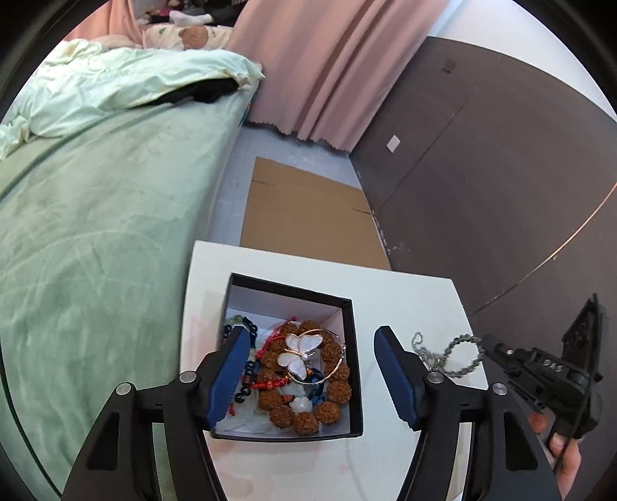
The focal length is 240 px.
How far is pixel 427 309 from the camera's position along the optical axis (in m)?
0.331

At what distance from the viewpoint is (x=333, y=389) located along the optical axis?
154 millimetres

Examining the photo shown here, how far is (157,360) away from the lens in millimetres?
159

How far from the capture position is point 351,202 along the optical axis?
126.2 cm

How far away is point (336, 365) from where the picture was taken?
0.171 meters

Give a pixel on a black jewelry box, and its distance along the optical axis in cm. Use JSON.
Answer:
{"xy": [353, 339], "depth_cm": 18.0}

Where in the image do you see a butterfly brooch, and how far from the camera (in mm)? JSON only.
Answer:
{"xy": [299, 353], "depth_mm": 178}

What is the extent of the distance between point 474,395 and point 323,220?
104.6cm

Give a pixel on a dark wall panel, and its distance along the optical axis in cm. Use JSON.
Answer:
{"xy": [501, 193], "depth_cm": 57.7}

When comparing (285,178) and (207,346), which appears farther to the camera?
(285,178)

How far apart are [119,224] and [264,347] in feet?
0.683

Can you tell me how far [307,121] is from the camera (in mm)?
1302

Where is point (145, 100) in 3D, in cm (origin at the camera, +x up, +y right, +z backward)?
(37.3, -36.7, -32.8)

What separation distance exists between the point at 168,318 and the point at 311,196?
105.4cm

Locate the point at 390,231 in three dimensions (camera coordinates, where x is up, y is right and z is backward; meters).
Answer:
(0.182, 0.395, -1.126)

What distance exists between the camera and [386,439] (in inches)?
7.56

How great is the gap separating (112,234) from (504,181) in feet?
3.227

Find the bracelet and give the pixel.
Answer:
(463, 357)

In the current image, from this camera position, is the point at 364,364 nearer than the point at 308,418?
No

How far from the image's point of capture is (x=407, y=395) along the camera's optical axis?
6.9 centimetres

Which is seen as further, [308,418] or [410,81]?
[410,81]

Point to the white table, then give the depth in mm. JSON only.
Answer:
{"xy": [405, 293], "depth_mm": 329}
